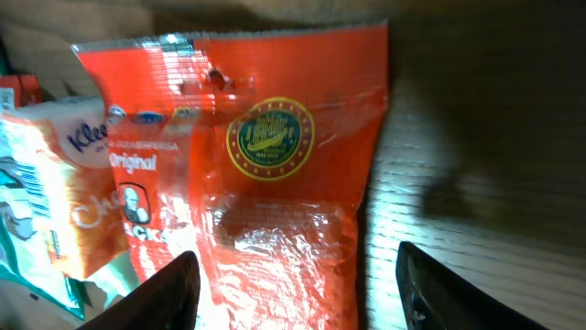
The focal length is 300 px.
Query: Work out how far pixel [75, 259] is from the camera's viewpoint.
Result: 12.7 cm.
Query: Based on this photo, what's the distance between pixel [249, 158] and pixel [50, 292]?
Result: 28.1 cm.
Query: What distance is pixel [249, 158] from the camera at?
Result: 9.6 cm.
Query: Which one is more in the foreground, pixel [50, 292] or pixel [553, 309]?
Result: Pixel [553, 309].
